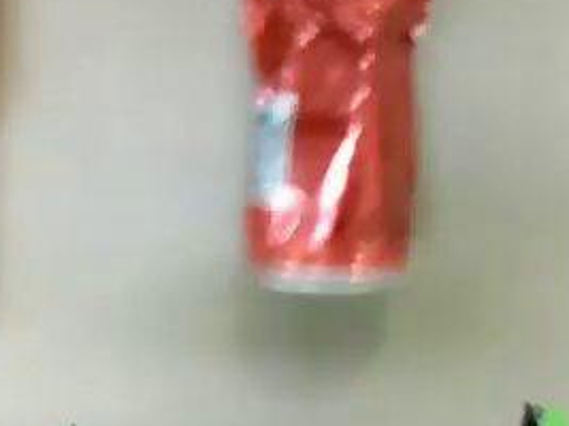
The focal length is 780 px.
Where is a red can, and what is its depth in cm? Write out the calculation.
Location: (335, 73)
Endpoints: (250, 58), (414, 58)
Span in pixels = 414 − 250 = 164 px
Real span ≈ 4.8 cm
Depth = focal length × real span / span in pixels = 780 × 4.8 / 164 = 22.8 cm
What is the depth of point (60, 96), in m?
0.263
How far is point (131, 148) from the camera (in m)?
0.265
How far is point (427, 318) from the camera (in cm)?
27.1
